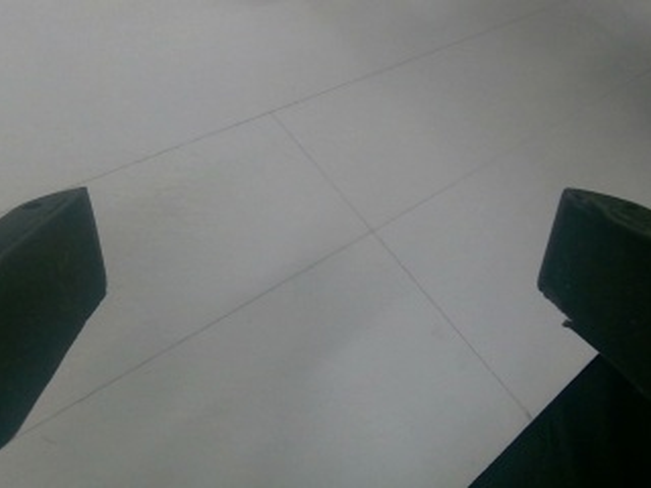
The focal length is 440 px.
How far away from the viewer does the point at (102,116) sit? around 23 centimeters
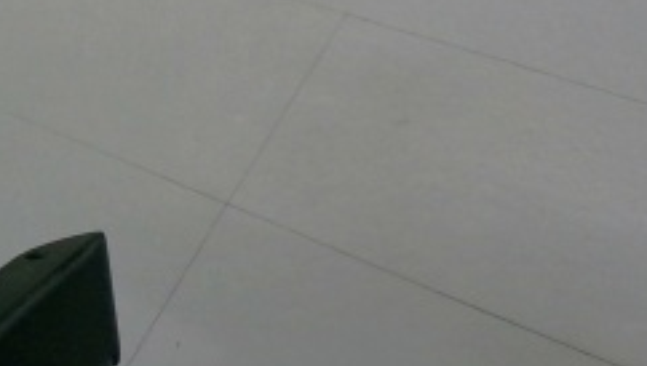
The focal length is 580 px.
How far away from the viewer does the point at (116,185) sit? around 21 centimeters
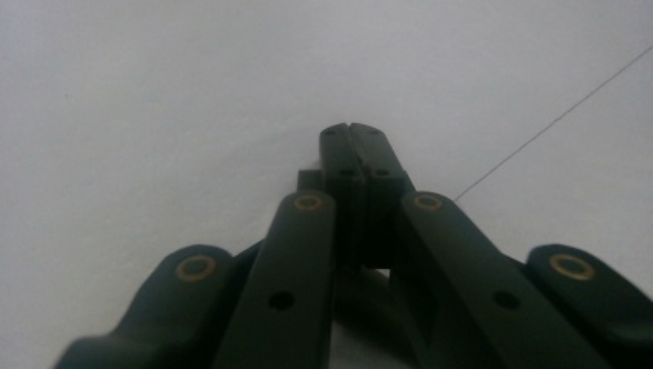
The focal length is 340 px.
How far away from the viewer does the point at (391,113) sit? around 12 centimeters
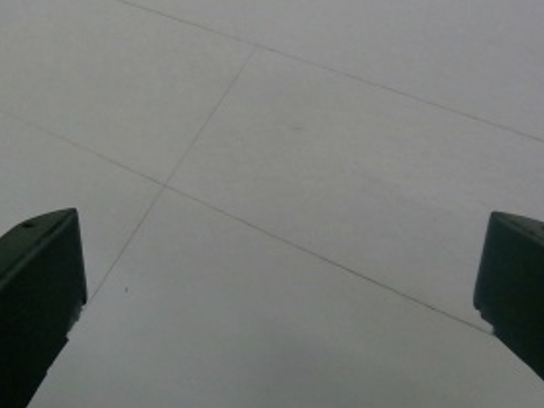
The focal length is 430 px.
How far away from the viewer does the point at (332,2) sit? around 24 centimeters
